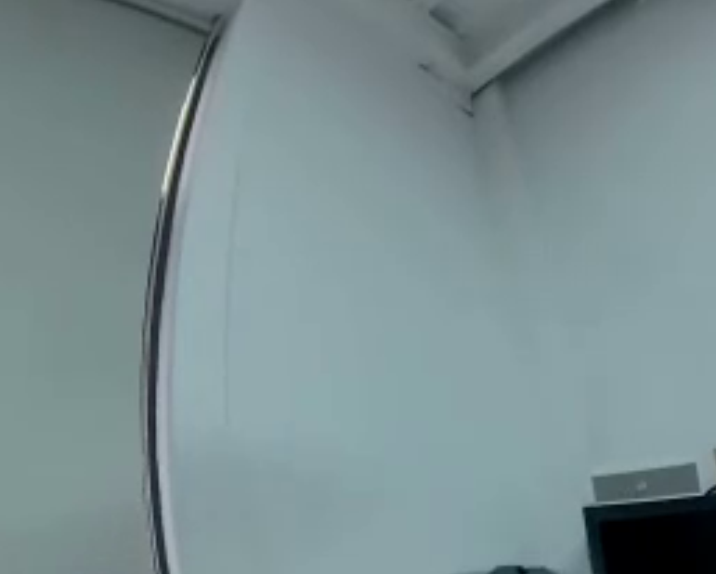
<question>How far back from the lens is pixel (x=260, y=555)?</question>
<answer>I'd say 72.6 cm.</answer>
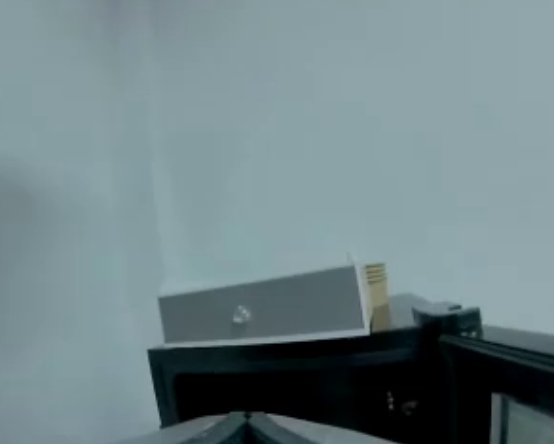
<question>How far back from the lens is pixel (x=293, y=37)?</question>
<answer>I'd say 76.7 cm.</answer>
